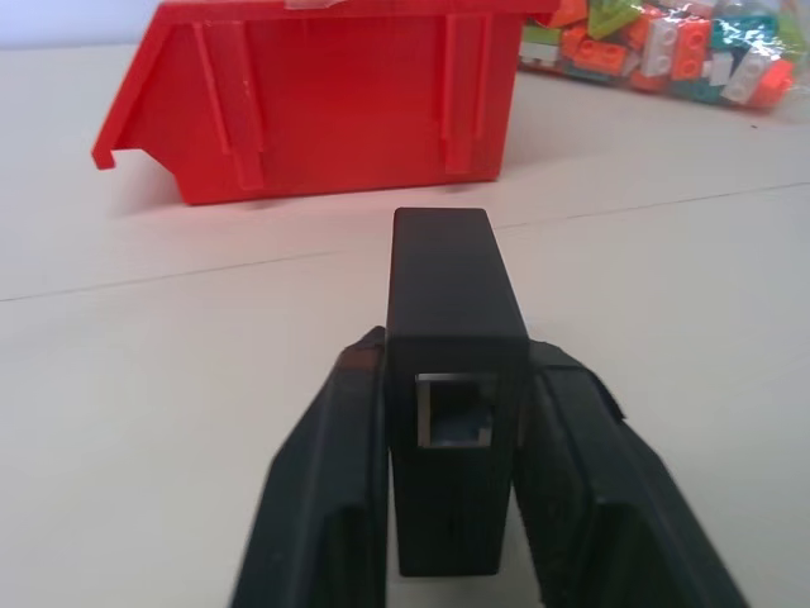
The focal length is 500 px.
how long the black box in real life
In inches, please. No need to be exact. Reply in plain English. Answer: About 3 in, I think.
